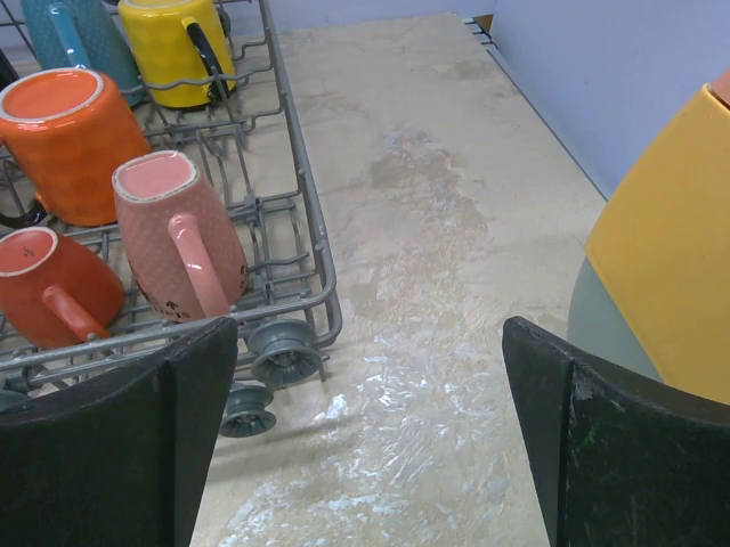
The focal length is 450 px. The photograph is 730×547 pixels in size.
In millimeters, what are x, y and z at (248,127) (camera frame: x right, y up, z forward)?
(-120, 147, 429)

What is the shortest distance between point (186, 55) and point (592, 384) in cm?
43.2

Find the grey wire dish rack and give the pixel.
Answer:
(306,188)

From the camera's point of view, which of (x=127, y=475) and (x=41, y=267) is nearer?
(x=127, y=475)

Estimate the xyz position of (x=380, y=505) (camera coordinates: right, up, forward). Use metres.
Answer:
(0.004, -0.118, 0.233)

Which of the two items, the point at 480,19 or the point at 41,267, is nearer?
the point at 41,267

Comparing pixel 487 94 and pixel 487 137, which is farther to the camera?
pixel 487 94

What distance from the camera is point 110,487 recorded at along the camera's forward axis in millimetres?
79

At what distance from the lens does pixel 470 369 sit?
27.8 cm

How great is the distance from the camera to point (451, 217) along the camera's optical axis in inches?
14.06

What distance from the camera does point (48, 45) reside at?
38.0 cm

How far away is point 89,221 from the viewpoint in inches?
13.39

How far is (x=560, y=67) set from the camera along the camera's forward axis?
0.467m

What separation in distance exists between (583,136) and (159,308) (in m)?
0.417

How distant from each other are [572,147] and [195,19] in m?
0.362

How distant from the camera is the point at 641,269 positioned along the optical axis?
17.5 cm

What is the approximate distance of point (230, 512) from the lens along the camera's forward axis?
23.1cm

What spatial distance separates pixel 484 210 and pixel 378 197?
8.7 centimetres

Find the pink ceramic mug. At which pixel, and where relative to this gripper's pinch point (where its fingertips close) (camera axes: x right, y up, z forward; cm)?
(154,218), offset (-11.1, 4.7, 7.9)
